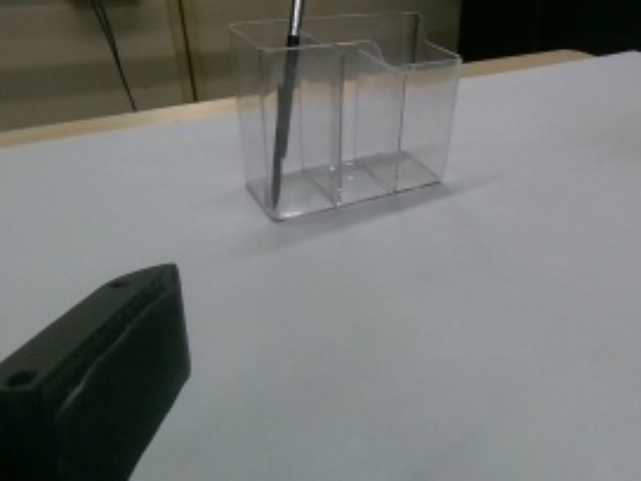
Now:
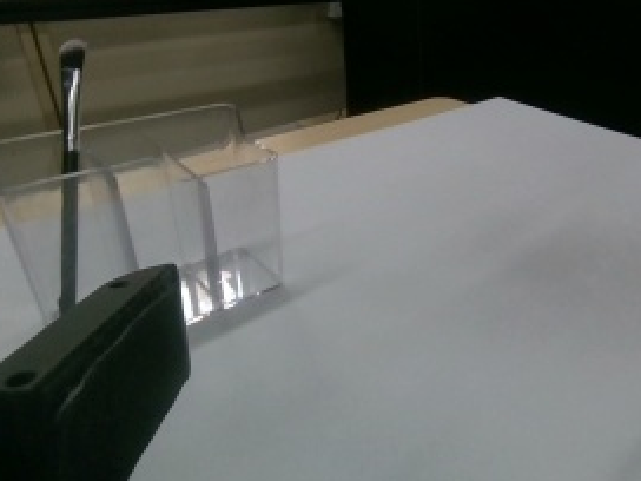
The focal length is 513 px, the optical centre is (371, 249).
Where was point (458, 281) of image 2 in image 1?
[605, 197]
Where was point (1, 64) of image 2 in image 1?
[146, 3]
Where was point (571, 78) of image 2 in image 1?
out of view
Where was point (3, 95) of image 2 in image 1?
[145, 32]
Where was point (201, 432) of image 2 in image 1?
[391, 277]
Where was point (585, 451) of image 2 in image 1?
out of view
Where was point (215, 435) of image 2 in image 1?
[402, 280]
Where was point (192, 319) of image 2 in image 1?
[370, 198]
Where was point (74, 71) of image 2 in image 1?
out of view
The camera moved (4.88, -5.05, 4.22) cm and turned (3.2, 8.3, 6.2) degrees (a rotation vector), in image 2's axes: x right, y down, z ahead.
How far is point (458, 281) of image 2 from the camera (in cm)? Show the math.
Same point in image 1: (605, 197)
Lens distortion: small
Without the rotation = (605, 197) rotated by (-3.2, -8.3, -6.2) degrees = (514, 208)
Disparity in y = 208 − 281 = -73 px
Pixels from centre = 208 − 249 = -41 px
Depth = (focal length × move down − pixels from centre × move ahead) / disparity = (513 × (-5.05) − (-41) × 4.22) / (-73) = (-2590.65 − (-173.02)) / (-73) = -2417.63 / (-73) = 33.1 cm
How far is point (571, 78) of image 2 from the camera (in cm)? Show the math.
Same point in image 1: out of view, so can't triangulate
Estimated depth ≈ 113.7 cm
